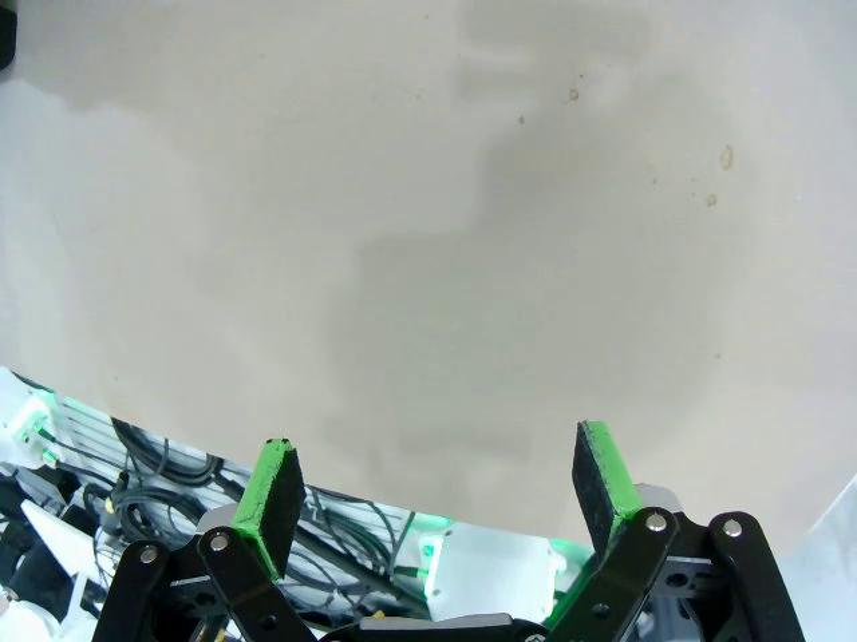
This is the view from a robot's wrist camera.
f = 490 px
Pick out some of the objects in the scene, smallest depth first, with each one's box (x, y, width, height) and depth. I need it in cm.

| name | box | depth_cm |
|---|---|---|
| black object | [212, 472, 32, 30] | 58.0 |
| black object | [111, 417, 113, 70] | 59.9 |
| black object | [15, 465, 65, 39] | 68.7 |
| black object | [111, 487, 94, 61] | 70.4 |
| black object | [82, 484, 40, 52] | 75.2 |

